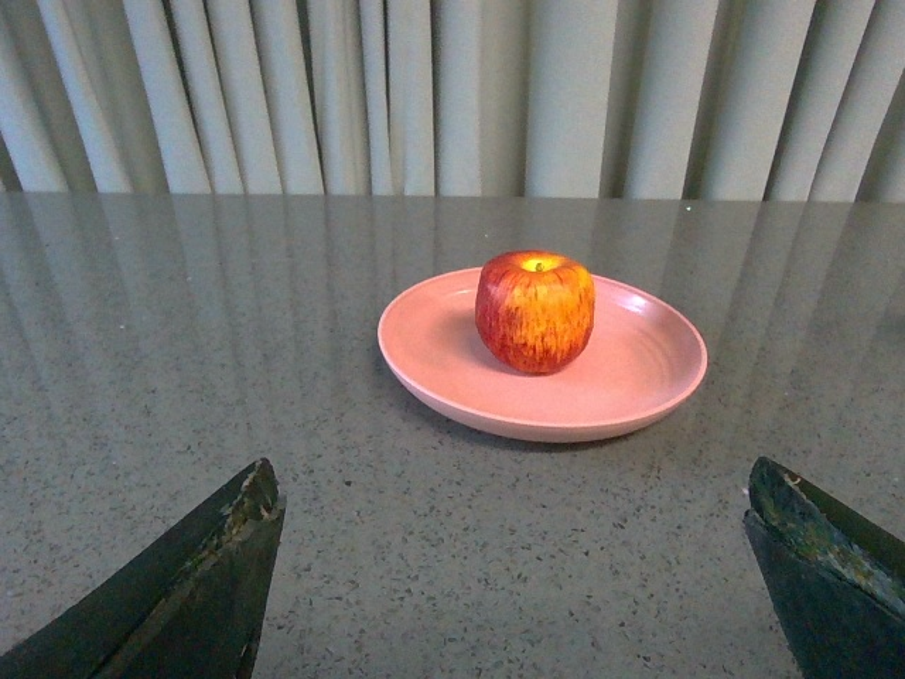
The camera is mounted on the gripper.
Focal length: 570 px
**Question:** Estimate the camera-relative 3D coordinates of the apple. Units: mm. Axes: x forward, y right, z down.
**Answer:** [308, 45, -29]

